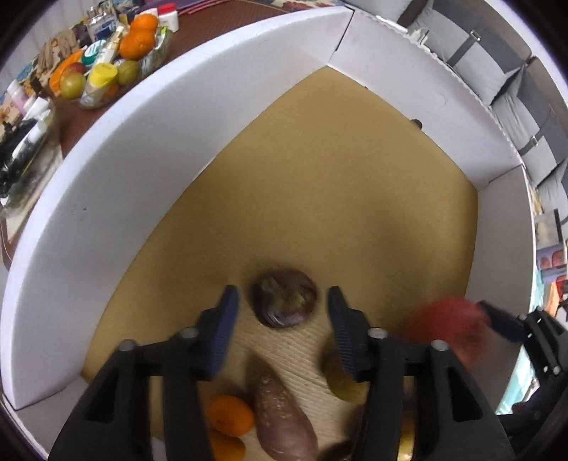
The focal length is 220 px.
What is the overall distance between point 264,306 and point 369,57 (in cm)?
29.2

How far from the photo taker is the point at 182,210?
15.0 cm

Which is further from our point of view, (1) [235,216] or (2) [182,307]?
(1) [235,216]

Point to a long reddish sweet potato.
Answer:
[280,415]

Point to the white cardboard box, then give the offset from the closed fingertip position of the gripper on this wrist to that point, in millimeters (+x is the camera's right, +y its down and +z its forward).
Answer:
(117,170), offset (-74, -64, -55)

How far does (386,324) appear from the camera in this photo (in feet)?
0.52

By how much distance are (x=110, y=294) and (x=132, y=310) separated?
2.1 cm

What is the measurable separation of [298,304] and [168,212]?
113 mm

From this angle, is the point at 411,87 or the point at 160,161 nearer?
the point at 160,161

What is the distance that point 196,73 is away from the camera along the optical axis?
0.258ft

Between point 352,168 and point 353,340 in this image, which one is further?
point 352,168

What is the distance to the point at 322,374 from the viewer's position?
0.457 ft

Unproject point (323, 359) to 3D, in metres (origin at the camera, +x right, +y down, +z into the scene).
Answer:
(0.031, 0.093, 0.143)

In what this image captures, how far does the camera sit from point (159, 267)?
0.14m

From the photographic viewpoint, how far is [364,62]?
0.646 feet

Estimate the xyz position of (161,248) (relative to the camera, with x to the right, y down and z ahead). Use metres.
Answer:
(-0.086, 0.010, 0.141)

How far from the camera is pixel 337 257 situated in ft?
0.54

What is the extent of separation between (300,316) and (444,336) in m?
0.10

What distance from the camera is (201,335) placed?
0.231 ft

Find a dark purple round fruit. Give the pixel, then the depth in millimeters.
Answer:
(284,301), 130 millimeters

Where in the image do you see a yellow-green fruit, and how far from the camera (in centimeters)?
(341, 383), 11.4 centimeters

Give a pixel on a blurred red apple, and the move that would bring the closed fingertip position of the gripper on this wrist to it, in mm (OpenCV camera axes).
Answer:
[447,326], offset (110, 26, -26)
